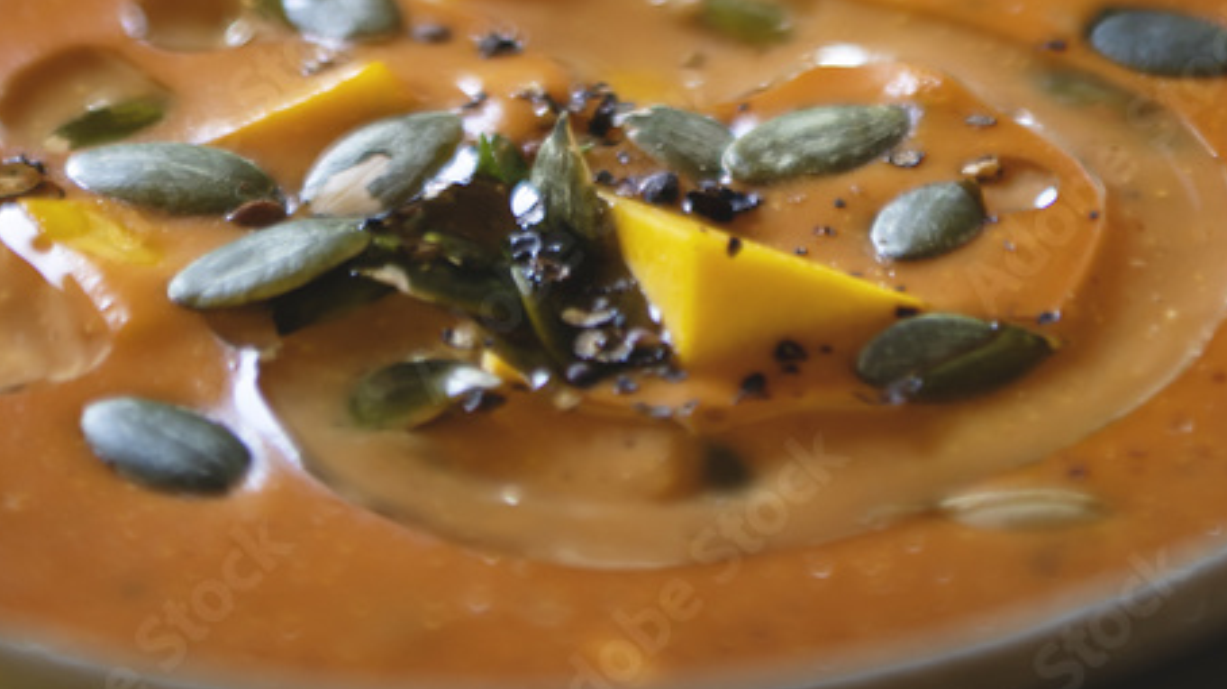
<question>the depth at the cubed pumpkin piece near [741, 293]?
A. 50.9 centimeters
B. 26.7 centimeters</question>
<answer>B.</answer>
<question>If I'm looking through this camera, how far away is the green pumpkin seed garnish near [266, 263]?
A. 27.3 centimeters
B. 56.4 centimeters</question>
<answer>A.</answer>
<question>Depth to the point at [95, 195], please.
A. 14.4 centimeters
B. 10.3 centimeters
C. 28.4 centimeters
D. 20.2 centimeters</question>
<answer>C.</answer>
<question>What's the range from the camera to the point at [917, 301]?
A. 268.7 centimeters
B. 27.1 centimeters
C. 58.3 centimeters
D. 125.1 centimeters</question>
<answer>B.</answer>
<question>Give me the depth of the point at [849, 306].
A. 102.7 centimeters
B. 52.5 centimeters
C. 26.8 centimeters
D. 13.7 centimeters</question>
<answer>C.</answer>
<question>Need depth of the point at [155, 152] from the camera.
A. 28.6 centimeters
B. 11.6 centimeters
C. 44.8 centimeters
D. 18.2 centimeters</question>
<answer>A.</answer>
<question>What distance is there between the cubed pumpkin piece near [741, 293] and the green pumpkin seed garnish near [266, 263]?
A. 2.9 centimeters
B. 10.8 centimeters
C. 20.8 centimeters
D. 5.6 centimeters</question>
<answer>A.</answer>
